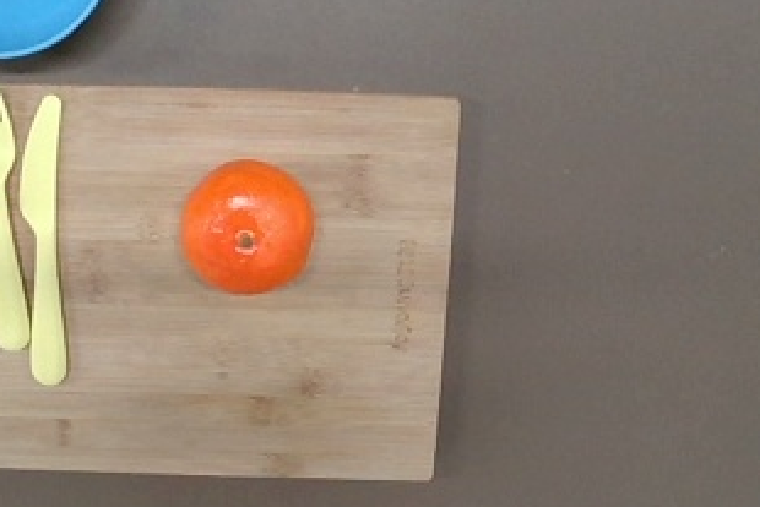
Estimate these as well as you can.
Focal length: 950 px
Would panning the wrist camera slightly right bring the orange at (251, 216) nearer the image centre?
no
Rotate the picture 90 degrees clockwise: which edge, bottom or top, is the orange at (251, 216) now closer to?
top
